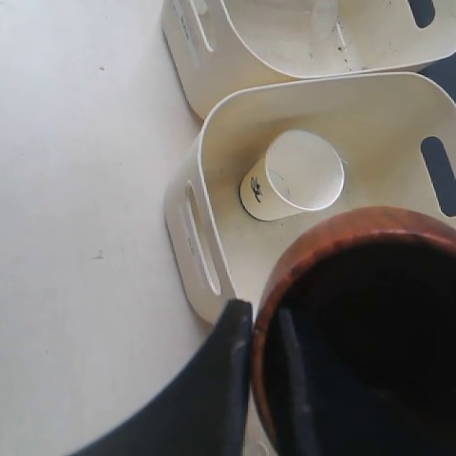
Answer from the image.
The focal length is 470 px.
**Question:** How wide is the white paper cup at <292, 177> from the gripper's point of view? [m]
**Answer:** 0.068 m

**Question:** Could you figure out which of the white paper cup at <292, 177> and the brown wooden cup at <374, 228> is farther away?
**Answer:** The white paper cup

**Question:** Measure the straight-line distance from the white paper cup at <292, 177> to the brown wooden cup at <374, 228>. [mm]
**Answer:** 354 mm

